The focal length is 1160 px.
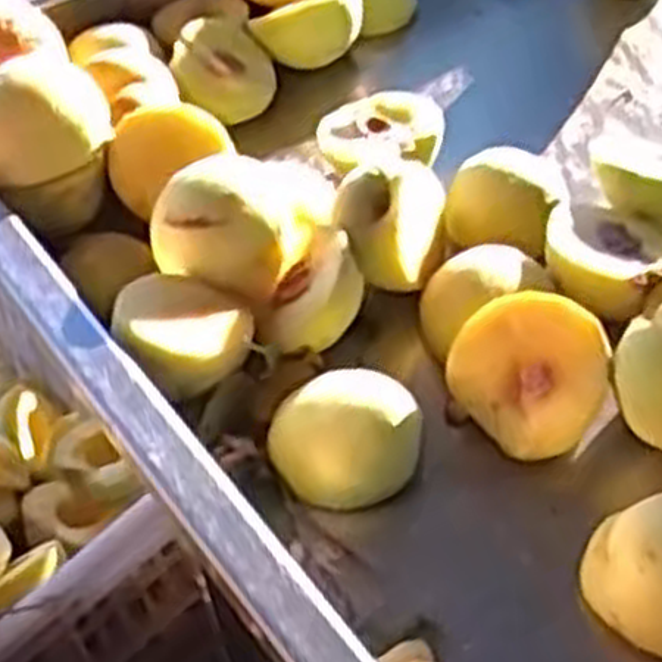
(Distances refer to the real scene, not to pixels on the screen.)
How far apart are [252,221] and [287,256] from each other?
0.024 meters

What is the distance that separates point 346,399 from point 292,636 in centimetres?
12.3

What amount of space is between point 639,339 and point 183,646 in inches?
16.23

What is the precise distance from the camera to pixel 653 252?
1.695ft

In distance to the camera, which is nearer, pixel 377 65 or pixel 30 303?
pixel 30 303

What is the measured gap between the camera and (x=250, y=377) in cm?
49.2

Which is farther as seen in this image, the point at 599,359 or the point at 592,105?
the point at 592,105

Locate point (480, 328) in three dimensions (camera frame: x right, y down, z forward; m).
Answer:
(0.061, -0.001, 0.474)

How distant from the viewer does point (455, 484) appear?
1.591 feet

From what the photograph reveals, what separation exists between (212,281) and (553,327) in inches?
6.10

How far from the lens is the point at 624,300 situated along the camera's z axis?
1.640ft

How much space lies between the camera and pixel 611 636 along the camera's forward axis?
42.0 centimetres

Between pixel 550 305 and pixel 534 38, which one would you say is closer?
pixel 550 305

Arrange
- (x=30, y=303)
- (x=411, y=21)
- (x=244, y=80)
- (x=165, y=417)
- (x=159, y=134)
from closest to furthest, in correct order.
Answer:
(x=165, y=417) < (x=30, y=303) < (x=159, y=134) < (x=244, y=80) < (x=411, y=21)

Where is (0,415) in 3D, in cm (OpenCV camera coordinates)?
(-20.8, 5.4, 73.7)

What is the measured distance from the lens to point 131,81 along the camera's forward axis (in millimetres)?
601

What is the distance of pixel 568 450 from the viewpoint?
1.541 ft

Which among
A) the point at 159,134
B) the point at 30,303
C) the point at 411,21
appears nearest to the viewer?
the point at 30,303

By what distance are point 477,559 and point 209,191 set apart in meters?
0.199

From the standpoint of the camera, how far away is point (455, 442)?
49.5cm

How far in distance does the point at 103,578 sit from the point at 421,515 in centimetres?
22.7

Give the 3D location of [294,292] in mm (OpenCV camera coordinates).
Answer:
(-16, -17, 512)

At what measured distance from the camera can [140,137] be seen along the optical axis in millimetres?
568
